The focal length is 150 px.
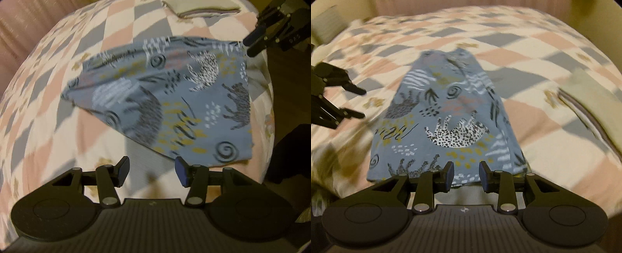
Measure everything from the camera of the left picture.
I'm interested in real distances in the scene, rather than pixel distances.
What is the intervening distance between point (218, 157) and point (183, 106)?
9.5cm

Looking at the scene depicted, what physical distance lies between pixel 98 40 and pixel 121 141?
0.425 meters

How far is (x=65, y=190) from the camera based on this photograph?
59 millimetres

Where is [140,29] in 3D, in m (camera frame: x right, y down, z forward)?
(-0.041, -0.302, 0.389)

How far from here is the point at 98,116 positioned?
0.819 ft

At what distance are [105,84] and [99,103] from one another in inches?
1.67

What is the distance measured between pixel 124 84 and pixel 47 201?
241mm

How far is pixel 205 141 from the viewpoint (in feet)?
0.606

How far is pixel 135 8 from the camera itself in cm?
49.4

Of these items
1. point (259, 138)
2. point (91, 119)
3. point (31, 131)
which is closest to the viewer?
point (259, 138)

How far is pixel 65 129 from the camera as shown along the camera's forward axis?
0.298 m

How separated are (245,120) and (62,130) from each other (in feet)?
1.234

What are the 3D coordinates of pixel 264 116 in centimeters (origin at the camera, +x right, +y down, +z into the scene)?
(17.4, -1.1, 17.6)

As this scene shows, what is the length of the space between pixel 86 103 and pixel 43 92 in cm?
33.9

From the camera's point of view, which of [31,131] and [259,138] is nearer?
[259,138]

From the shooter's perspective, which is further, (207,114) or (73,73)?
(73,73)

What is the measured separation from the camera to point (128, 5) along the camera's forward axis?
1.729ft

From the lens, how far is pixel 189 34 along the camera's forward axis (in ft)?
1.006

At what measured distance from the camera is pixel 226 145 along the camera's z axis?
17.4cm

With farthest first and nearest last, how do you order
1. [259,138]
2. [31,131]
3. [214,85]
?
1. [31,131]
2. [214,85]
3. [259,138]

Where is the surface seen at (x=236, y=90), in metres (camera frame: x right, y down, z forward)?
(0.138, -0.056, 0.206)

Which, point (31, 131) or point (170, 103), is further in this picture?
point (31, 131)

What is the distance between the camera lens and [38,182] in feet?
0.820
